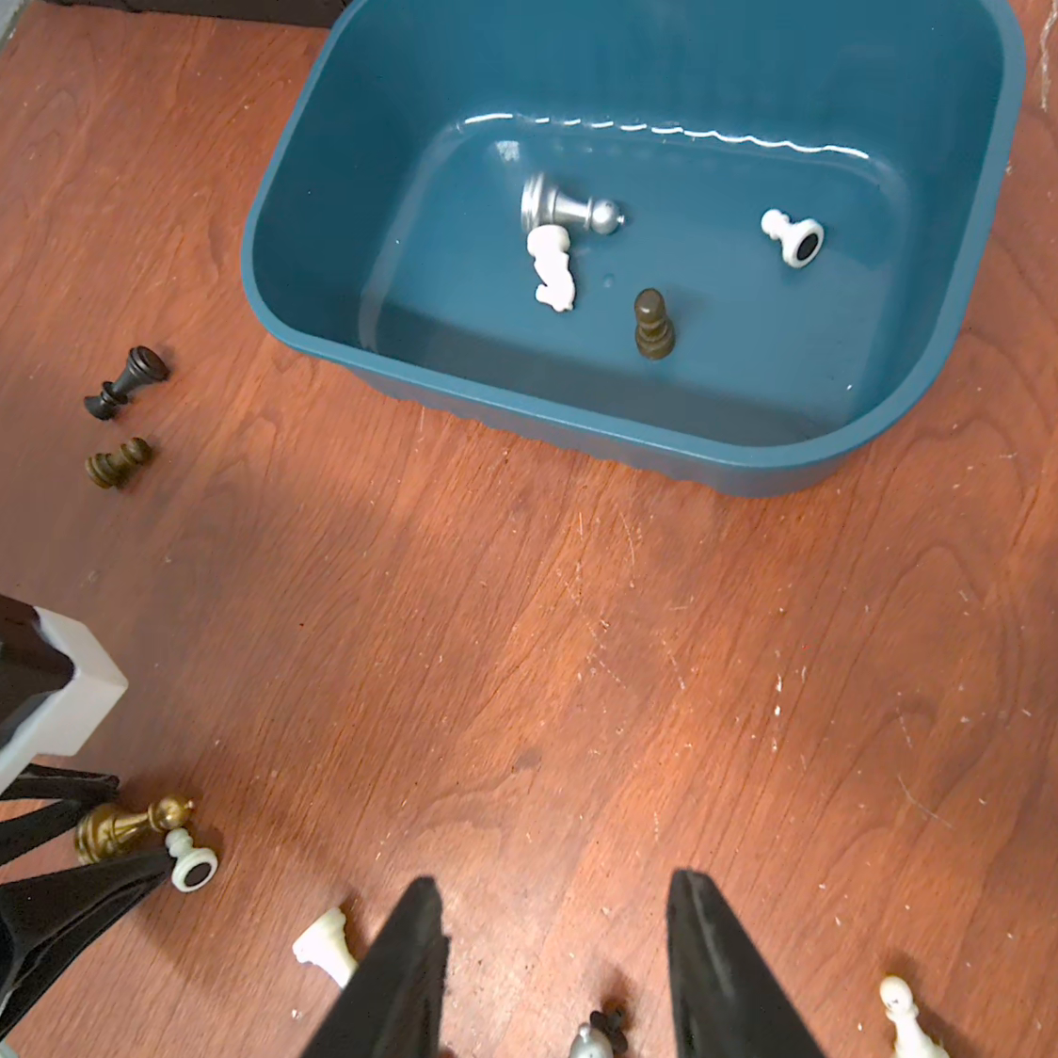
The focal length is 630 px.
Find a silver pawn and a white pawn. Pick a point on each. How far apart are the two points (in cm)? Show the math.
Silver pawn: at (548, 205), depth ≈ 26.4 cm
White pawn: at (322, 947), depth ≈ 22.6 cm
Offset in the image plane ≈ 27.8 cm
Depth offset = 26.4 - 22.6 = 3.8 cm
Total distance = √(offset in the image plane² + depth offset²) = √(27.8² + 3.8²) = 28.1 cm
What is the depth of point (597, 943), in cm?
21.4
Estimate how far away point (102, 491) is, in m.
0.327
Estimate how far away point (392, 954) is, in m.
0.077
